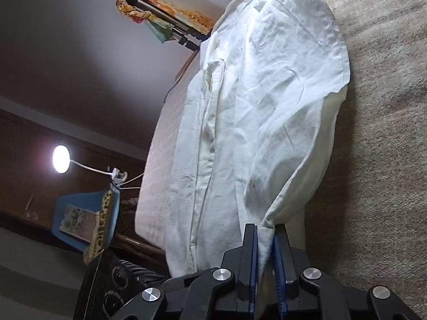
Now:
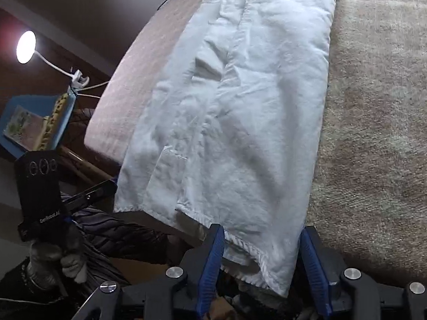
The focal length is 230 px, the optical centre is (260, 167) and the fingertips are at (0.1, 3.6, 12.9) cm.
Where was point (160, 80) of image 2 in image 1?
[171, 183]
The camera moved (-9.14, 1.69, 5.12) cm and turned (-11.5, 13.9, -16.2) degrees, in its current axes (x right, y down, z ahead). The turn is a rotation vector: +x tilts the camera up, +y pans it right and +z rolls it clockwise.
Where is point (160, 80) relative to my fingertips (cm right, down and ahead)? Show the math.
Same point in image 1: (171, 183)
Lens distortion: too large to triangulate
Estimated depth ≈ 26.5 cm
Right of the camera ≈ -13.1 cm
Down from the camera ≈ -11.3 cm
From the fingertips = (right, down, depth) - fingertips = (-13.1, -11.3, 26.5) - (0.1, 3.6, 12.9) = (-13.2, -14.9, 13.6) cm
Would the fingertips close on that exact spot? no
